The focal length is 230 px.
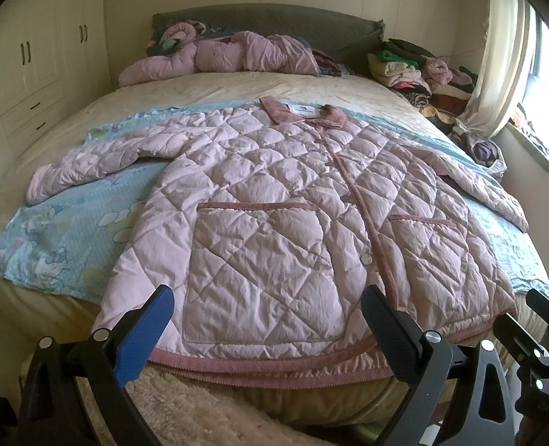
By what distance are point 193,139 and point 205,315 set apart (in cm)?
35.0

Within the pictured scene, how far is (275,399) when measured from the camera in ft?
0.570

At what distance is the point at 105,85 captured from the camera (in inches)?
69.72

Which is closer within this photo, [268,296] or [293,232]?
[268,296]

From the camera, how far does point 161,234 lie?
234mm

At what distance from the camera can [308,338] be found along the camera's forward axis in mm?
183

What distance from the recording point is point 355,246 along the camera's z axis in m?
0.251

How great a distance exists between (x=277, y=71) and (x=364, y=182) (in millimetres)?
1282

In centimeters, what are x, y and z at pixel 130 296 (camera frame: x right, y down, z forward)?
(-13.2, 6.7, 17.2)

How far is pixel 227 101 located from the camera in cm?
61.9

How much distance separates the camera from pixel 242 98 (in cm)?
73.6

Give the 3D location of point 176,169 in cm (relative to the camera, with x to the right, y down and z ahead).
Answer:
(-14.9, -8.3, 32.1)

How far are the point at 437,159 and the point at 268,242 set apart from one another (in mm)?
471

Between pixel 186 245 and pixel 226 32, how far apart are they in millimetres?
1897

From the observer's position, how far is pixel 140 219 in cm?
25.0

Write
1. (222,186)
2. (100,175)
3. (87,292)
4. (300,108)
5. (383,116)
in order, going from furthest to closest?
(383,116) > (300,108) > (100,175) > (222,186) > (87,292)

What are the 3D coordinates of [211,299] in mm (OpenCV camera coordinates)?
(-57, 70, 195)

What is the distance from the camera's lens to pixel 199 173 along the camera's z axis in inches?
12.60

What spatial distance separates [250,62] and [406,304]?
149.4 centimetres

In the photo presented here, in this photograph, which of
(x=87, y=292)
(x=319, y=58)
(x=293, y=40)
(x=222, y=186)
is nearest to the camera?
(x=87, y=292)

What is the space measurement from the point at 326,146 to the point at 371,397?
439 millimetres

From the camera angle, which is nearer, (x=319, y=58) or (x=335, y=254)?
(x=335, y=254)

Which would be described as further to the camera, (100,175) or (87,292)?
(100,175)
